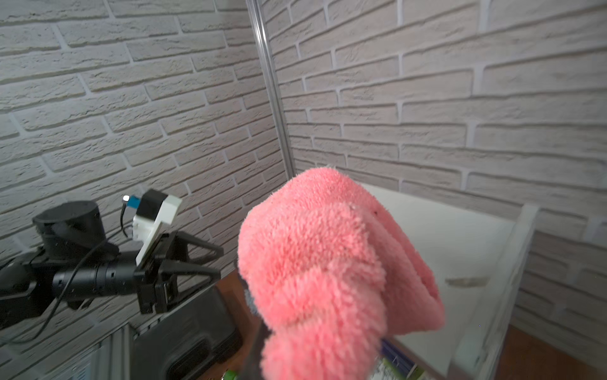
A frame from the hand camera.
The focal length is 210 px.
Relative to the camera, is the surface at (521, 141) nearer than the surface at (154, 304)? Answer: no
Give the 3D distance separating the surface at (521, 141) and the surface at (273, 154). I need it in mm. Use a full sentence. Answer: The Euclidean distance from the surface at (521, 141) to the surface at (273, 154) measures 740 millimeters.
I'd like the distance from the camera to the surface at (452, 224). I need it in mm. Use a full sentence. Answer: The camera is separated from the surface at (452, 224) by 260 millimeters.
